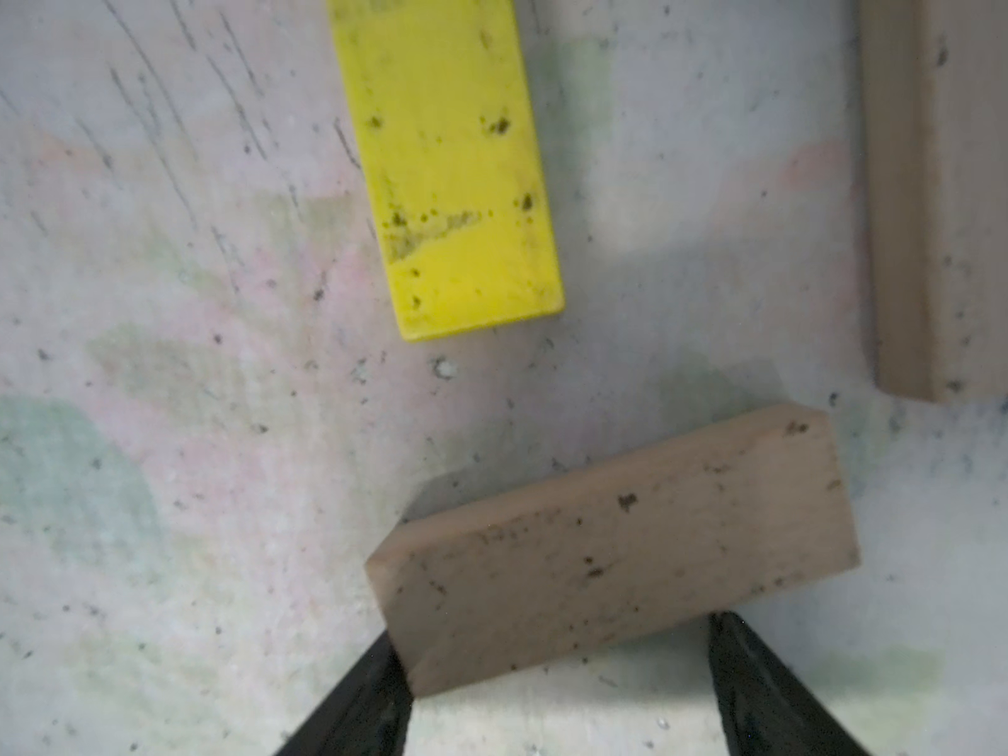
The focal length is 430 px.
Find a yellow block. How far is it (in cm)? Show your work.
Position in the image: (428, 56)
Edge pixels: (364, 171), (536, 140)
Size in pixels = √((536 - 364)² + (171 - 140)²) = 175 px
Actual size ≈ 2.9 cm
Depth = focal length × actual size / size in pixels = 430 × 2.9 / 175 = 7.1 cm
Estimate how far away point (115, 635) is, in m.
0.099
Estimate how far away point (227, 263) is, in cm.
8.7
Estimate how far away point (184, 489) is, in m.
0.094
